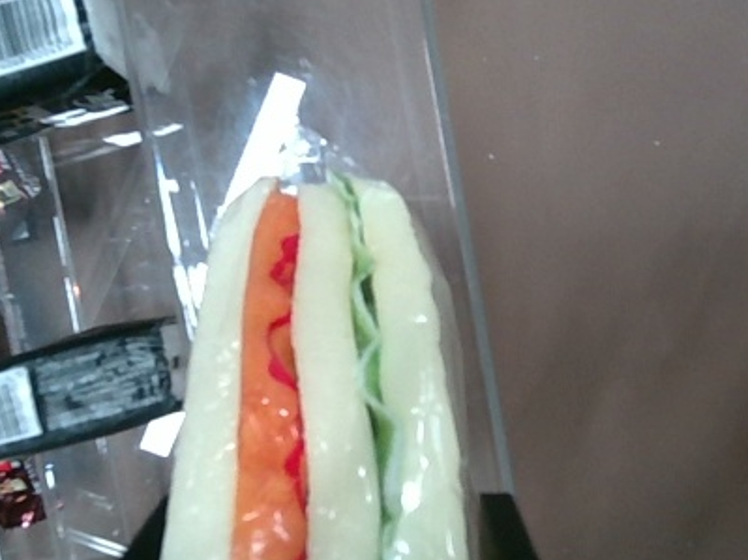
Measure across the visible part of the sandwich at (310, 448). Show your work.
True span ≈ 5.1 cm
Edges: (177, 448), (458, 448)
Span in pixels = 458 − 177 = 281 px
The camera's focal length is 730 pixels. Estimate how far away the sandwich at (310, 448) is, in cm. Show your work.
Distance from the camera = focal length × true span / span in pixels = 730 × 5.1 / 281 = 13.2 cm
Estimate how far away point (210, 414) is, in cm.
13.4
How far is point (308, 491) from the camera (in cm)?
12.3
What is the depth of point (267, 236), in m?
0.163
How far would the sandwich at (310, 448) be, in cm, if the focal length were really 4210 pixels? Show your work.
Distance from the camera = focal length × true span / span in pixels = 4210 × 5.1 / 281 = 76.4 cm
